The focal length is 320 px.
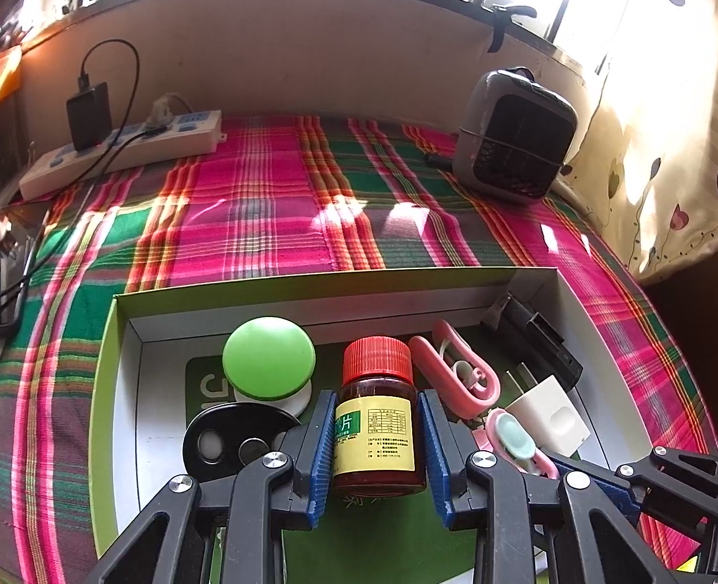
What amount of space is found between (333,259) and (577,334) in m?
0.159

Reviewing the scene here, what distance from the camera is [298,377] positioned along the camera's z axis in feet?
0.343

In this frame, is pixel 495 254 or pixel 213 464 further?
pixel 495 254

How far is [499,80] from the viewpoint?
0.224m

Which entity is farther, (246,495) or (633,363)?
(633,363)

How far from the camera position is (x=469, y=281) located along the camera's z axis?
161 mm

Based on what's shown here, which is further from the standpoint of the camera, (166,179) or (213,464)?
(166,179)

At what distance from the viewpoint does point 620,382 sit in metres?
0.127

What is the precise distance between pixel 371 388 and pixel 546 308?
0.145 metres

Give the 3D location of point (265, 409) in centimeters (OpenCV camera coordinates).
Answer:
(-3.3, 4.0, 10.1)

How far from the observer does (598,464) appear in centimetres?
12.4

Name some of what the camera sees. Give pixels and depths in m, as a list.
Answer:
- plaid-covered tabletop (253, 210): 0.214 m
- box (294, 289): 0.134 m
- red-capped bottle (379, 410): 0.096 m

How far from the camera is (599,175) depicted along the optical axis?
416 mm

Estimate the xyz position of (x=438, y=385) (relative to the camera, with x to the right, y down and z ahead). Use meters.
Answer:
(0.036, 0.042, 0.137)

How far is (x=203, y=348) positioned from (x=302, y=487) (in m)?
0.091

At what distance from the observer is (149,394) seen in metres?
0.114

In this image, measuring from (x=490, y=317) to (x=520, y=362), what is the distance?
0.102 feet

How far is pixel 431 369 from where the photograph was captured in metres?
0.138
